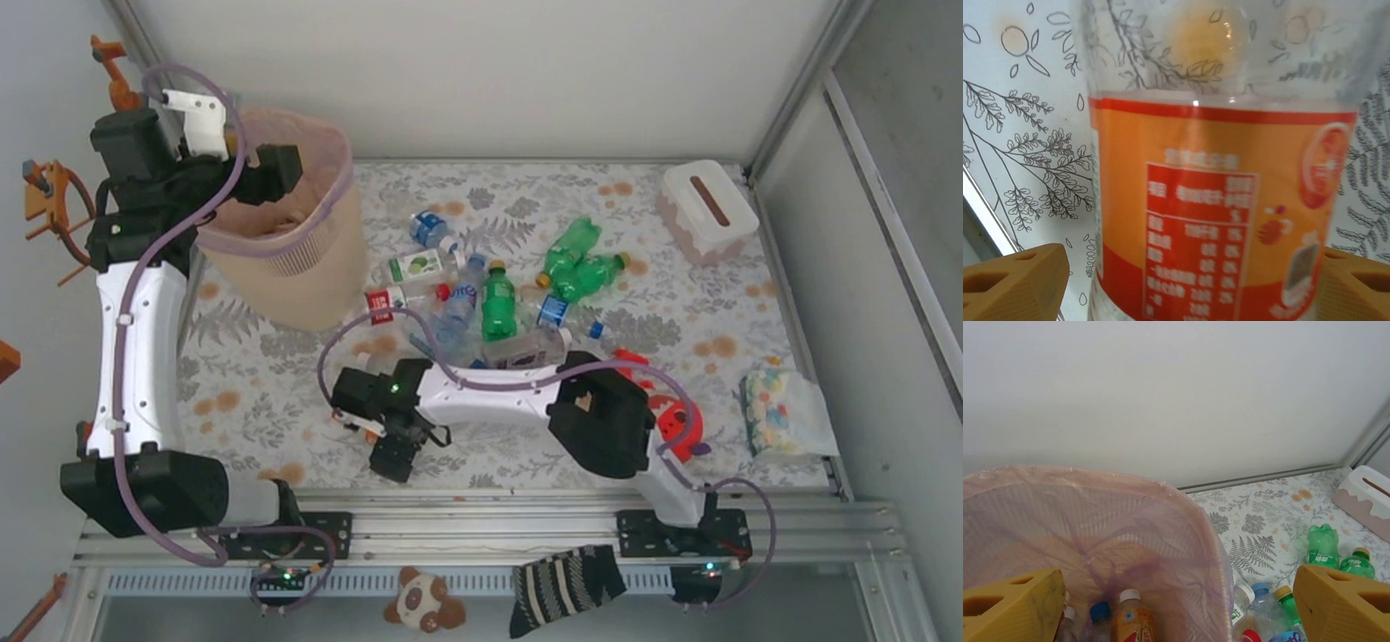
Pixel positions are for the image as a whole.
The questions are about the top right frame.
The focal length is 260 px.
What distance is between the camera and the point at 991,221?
107mm

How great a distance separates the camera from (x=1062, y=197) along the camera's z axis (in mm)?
104

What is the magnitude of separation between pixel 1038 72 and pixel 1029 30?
0.013 meters

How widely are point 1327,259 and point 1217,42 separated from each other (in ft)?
0.247

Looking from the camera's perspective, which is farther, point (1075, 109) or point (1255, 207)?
point (1075, 109)

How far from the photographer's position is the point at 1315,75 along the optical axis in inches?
3.57

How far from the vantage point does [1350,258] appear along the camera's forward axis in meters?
0.077

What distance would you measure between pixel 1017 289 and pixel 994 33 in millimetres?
80

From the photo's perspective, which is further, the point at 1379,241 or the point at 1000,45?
the point at 1379,241

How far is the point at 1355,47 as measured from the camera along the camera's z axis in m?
0.088

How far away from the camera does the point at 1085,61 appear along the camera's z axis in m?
0.089

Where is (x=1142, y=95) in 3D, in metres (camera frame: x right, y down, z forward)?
(-0.012, -0.022, 0.091)

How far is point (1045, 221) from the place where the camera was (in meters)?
0.107

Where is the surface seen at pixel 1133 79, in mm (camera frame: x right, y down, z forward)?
(-15, -28, 91)

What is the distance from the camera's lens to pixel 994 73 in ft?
0.294

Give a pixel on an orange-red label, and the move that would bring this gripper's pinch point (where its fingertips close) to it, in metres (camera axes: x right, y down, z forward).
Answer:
(1217, 200), offset (0.007, -0.026, -0.042)

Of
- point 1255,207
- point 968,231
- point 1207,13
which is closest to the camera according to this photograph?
point 1255,207
